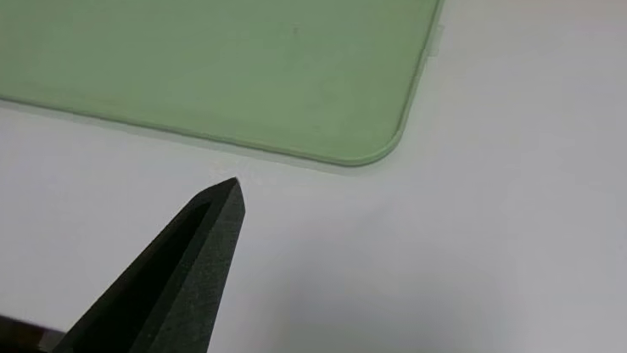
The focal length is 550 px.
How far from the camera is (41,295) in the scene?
13.97 inches

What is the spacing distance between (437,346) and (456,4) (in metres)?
0.26

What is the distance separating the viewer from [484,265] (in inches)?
12.22

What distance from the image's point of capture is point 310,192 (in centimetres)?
35.8

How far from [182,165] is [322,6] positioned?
164mm

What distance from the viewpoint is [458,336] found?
0.959ft

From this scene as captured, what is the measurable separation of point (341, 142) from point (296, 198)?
0.163 ft

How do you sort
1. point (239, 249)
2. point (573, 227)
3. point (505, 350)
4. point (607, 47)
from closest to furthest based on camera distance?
point (505, 350) → point (573, 227) → point (239, 249) → point (607, 47)

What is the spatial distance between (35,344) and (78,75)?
0.20 meters

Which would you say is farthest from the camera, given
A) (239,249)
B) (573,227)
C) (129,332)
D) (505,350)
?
(239,249)

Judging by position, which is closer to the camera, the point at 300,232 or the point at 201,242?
the point at 201,242

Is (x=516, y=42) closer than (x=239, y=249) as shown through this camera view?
No

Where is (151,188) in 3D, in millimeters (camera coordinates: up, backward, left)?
(-9, -381, 103)

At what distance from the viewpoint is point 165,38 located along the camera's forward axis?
1.473 ft

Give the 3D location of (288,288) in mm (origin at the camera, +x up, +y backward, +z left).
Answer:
(-66, -327, 14)

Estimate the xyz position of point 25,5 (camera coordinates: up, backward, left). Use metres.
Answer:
(0.135, -0.493, 0.226)

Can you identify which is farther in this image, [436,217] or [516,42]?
[516,42]

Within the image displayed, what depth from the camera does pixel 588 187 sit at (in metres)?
0.32

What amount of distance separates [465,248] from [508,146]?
79 mm

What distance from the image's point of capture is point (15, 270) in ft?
1.21

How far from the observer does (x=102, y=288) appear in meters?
0.35

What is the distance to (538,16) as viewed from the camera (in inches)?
15.80

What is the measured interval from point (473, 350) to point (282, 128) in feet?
0.64
